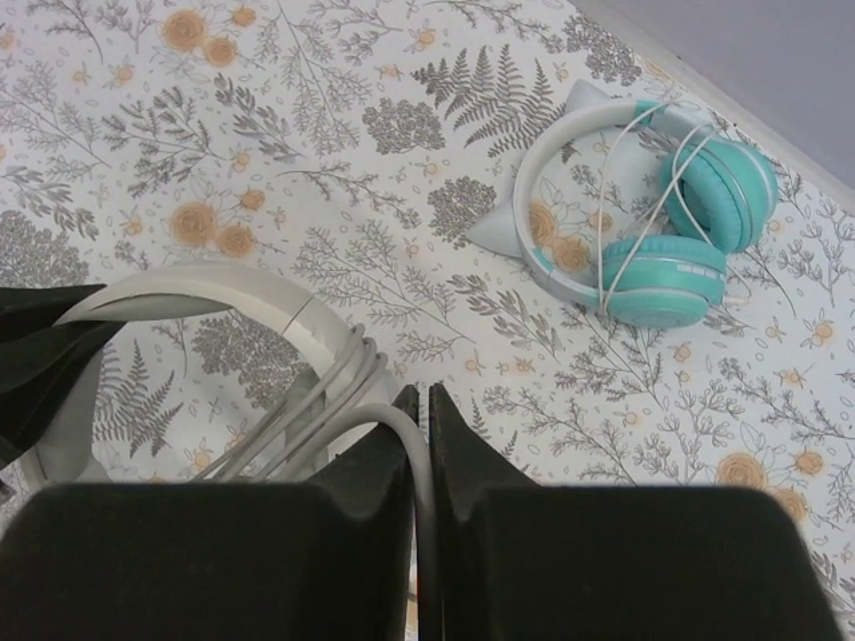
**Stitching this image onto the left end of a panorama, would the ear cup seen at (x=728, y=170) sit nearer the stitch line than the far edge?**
Yes.

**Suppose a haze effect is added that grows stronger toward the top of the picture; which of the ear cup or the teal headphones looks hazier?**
The ear cup.

